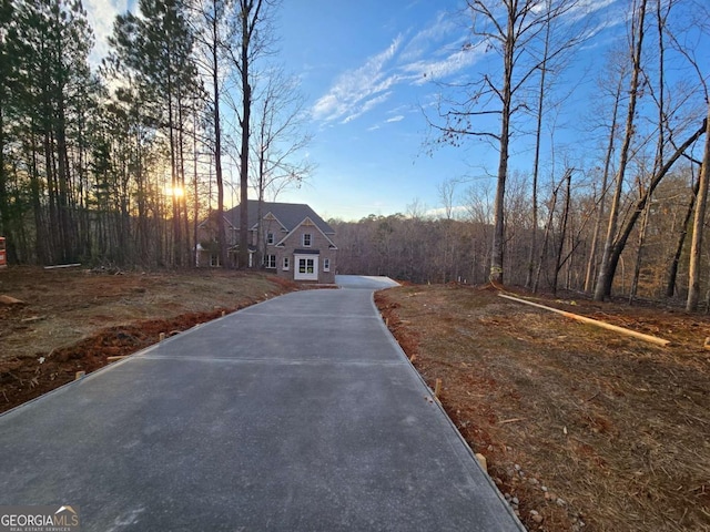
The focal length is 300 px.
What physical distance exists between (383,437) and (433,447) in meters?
0.36

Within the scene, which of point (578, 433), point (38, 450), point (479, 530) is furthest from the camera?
point (578, 433)

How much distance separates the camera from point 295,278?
25.1 m

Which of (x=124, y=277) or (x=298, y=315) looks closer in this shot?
(x=298, y=315)

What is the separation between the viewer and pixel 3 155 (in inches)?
533

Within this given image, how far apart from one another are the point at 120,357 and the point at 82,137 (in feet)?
58.3

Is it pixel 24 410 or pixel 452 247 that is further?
pixel 452 247

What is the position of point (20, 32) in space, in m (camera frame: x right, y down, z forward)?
(-14.23, -9.94, 12.73)

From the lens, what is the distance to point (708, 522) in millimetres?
1573

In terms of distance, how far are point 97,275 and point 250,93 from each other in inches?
427

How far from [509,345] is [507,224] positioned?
22.7 metres

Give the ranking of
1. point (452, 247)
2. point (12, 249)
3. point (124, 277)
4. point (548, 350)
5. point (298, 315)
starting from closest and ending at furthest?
point (548, 350)
point (298, 315)
point (124, 277)
point (12, 249)
point (452, 247)

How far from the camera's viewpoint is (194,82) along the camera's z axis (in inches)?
592

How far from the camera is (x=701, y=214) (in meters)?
6.50

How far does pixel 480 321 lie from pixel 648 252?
24.5 meters

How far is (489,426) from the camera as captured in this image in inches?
97.1

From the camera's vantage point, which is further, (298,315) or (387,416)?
(298,315)

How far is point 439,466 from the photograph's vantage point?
1.92 meters

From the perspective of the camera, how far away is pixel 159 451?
195cm

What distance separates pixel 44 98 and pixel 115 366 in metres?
17.6

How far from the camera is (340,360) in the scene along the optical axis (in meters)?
3.79

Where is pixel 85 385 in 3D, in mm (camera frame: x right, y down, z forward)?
(-2591, 1149, 2883)

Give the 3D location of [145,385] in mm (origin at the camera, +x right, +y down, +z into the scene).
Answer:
(-2040, 1164, 2920)
